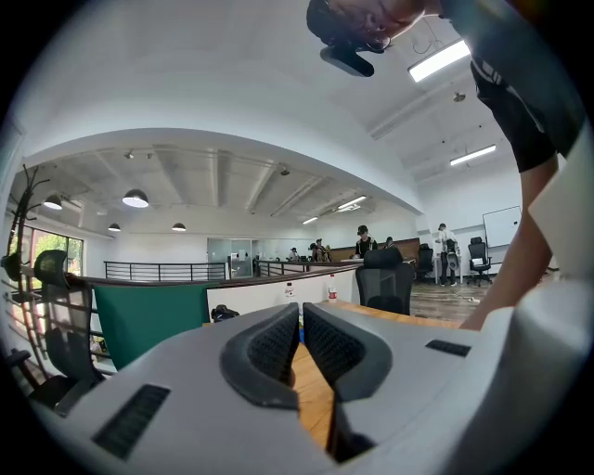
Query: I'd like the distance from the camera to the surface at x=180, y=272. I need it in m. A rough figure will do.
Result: 4.5 m
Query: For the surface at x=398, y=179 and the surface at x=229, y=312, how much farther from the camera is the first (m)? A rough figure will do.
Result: 2.1 m
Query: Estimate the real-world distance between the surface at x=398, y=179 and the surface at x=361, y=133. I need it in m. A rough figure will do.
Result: 1.3 m
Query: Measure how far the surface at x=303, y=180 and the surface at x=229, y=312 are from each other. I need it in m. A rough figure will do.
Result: 4.2 m
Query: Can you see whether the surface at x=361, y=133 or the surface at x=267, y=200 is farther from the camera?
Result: The surface at x=267, y=200
